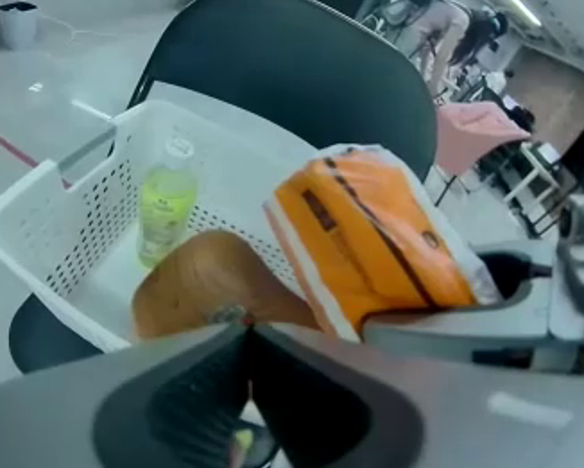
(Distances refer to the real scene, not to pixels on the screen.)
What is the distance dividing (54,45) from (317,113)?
1961 millimetres

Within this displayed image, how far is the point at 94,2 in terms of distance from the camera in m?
1.501

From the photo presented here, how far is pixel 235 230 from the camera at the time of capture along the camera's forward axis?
1.317 feet

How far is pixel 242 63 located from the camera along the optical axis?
315mm

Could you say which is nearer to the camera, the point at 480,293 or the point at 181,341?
the point at 181,341

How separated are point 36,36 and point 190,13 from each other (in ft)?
6.454

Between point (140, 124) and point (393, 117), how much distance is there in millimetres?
331

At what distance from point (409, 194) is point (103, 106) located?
1416 mm

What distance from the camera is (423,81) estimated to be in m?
0.336

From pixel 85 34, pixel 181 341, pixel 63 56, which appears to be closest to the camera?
pixel 181 341

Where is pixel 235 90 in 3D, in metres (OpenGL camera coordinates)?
(-0.074, 0.198, -0.334)

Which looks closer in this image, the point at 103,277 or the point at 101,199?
the point at 101,199

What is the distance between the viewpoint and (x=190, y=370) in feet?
0.246

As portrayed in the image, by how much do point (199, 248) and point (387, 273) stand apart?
0.926ft

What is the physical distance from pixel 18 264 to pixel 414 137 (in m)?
0.447

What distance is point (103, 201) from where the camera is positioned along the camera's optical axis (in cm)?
26.2

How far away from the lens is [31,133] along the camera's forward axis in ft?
2.401

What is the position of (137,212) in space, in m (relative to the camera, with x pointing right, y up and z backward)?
(-0.234, 0.028, -0.367)

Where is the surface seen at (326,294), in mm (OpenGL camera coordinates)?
(22, -38, -173)

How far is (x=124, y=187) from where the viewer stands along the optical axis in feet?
0.970

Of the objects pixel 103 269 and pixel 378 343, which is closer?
pixel 378 343

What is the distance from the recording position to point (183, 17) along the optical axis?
27.3cm

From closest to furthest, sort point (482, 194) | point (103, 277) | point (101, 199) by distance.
1. point (101, 199)
2. point (103, 277)
3. point (482, 194)
